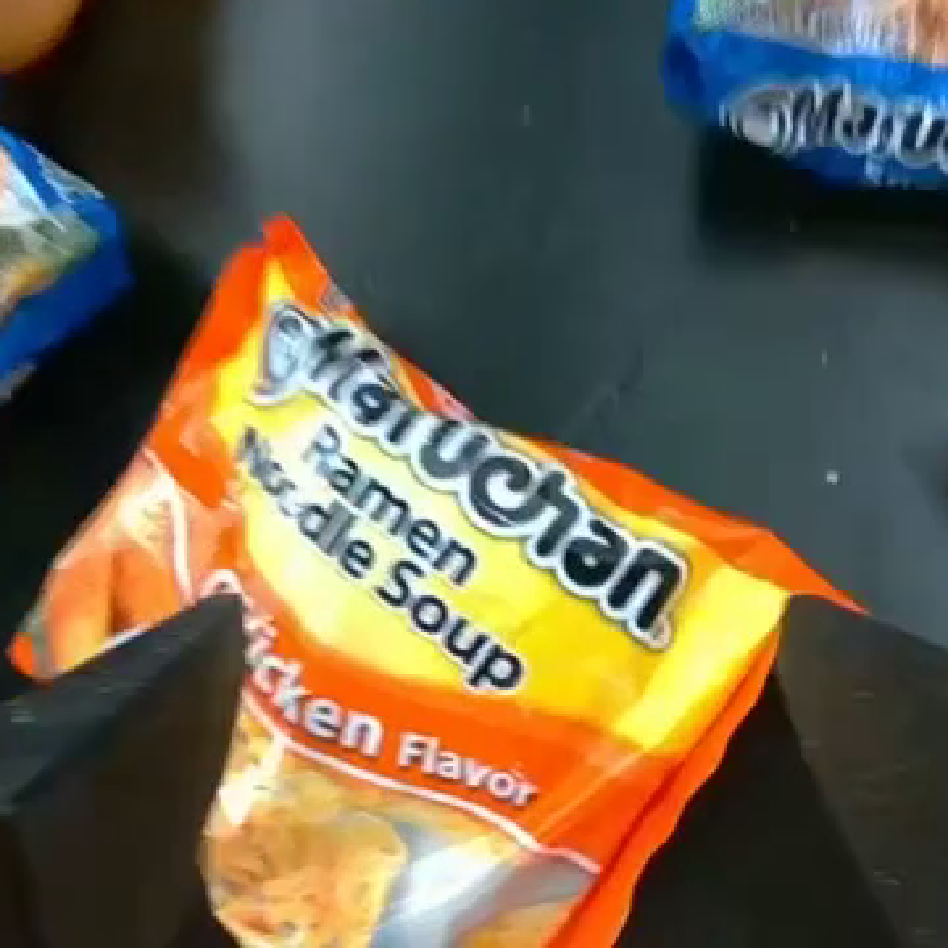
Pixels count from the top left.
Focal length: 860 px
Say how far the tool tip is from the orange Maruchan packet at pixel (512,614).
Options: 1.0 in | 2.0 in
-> 1.0 in
